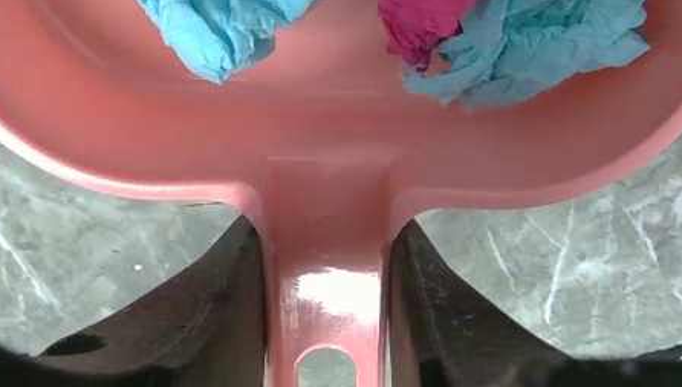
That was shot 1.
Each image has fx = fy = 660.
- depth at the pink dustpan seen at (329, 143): 5.2 inches.
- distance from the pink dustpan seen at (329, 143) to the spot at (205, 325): 2.1 inches.
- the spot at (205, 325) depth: 3.4 inches.
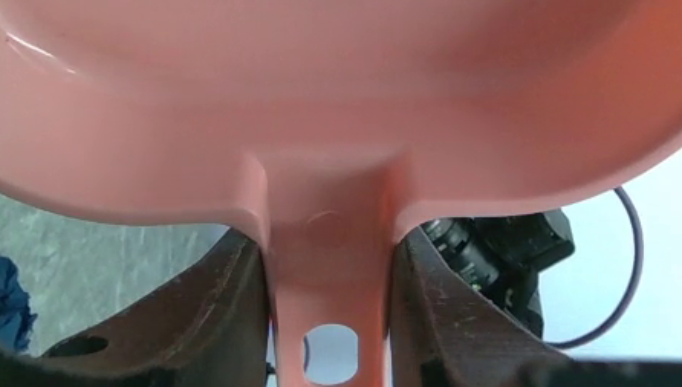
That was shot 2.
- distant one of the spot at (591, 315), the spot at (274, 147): The spot at (591, 315).
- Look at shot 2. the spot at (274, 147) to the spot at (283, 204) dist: 0.5 inches.
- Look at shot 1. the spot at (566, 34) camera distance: 4.5 inches.
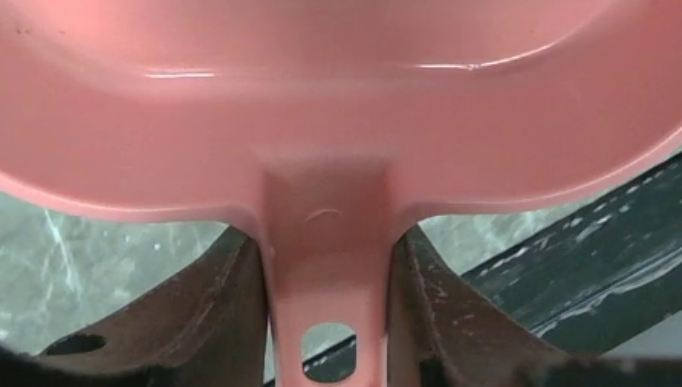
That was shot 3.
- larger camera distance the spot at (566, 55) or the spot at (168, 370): The spot at (566, 55).
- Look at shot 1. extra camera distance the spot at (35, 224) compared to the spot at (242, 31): 4.4 inches.
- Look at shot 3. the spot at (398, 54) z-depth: 5.4 inches.
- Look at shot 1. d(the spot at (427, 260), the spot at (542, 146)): 1.4 inches.
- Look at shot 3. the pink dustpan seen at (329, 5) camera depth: 5.2 inches.
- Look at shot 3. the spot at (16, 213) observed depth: 12.6 inches.
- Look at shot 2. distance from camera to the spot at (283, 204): 5.2 inches.
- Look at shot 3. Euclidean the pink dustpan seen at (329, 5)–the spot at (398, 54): 0.7 inches.
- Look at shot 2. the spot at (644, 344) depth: 40.2 inches.
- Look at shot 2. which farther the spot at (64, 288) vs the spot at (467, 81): The spot at (64, 288).
